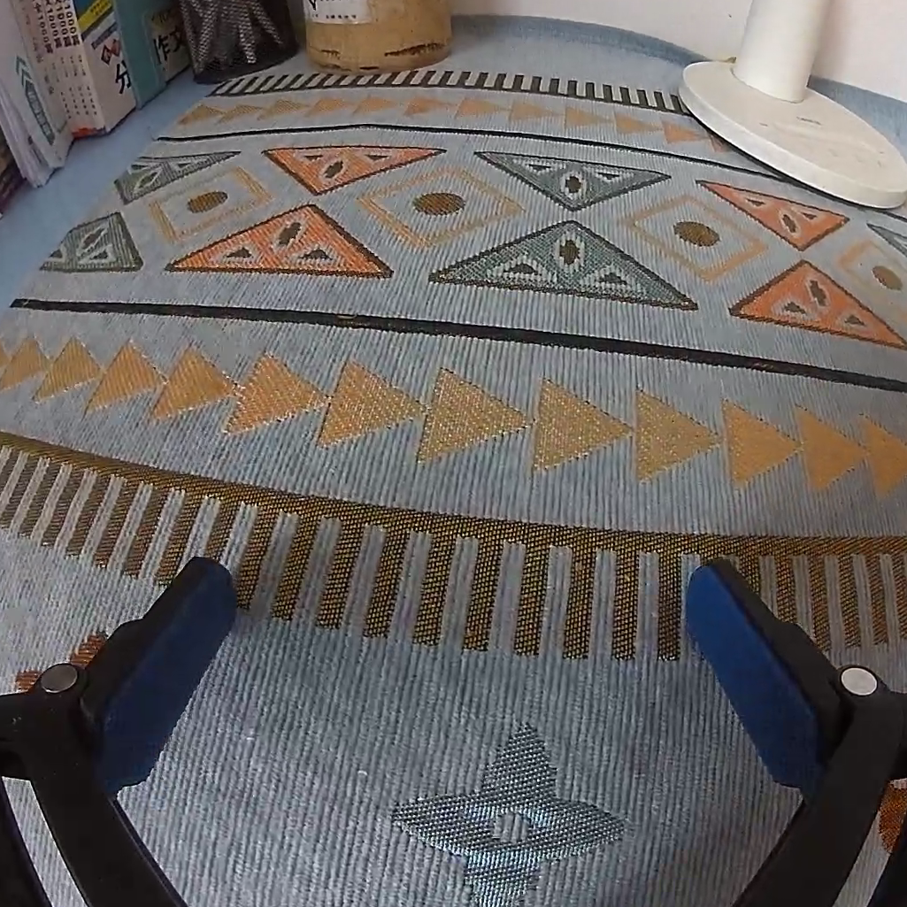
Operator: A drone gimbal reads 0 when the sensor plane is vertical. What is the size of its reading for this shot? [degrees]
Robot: 60°
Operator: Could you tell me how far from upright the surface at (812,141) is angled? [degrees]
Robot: 89°
